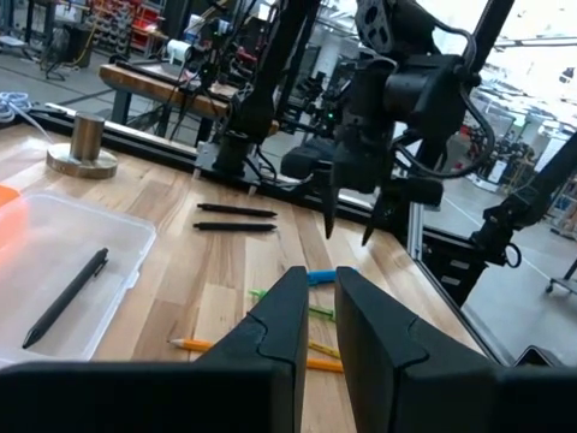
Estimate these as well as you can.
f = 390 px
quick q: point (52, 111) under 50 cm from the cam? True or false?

false

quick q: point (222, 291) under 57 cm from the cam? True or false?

true

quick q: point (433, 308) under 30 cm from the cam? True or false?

false

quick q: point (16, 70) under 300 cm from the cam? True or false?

false

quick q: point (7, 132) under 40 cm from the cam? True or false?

false

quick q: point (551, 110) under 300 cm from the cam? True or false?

false

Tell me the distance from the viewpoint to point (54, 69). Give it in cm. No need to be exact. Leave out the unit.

469

